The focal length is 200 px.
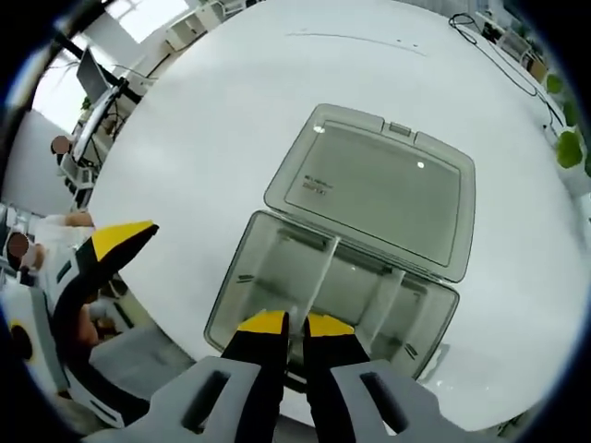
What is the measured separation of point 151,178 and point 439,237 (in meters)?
0.378

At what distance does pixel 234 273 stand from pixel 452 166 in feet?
0.672

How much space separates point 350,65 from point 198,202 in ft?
0.941

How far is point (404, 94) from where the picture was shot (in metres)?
0.178

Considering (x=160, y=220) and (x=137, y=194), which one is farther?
(x=137, y=194)

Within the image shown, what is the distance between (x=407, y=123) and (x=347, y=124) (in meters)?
0.082

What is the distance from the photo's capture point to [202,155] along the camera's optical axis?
22.5 centimetres

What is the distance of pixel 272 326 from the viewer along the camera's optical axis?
0.089 m

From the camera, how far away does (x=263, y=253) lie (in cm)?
17.6

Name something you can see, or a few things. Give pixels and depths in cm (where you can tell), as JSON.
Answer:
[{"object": "clear divider", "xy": [325, 269]}, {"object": "open plastic box", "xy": [229, 293], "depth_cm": 13.9}]

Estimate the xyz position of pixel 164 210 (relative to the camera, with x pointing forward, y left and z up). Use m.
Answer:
(0.224, 0.180, 0.021)

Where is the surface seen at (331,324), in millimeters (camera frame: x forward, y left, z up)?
(93, -18, -52)

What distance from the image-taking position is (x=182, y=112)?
27.0cm

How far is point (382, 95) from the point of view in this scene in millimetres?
185

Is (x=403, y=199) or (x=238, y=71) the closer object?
(x=403, y=199)

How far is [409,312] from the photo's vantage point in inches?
5.40

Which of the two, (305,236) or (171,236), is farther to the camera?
(171,236)

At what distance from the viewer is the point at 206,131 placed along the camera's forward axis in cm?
23.5
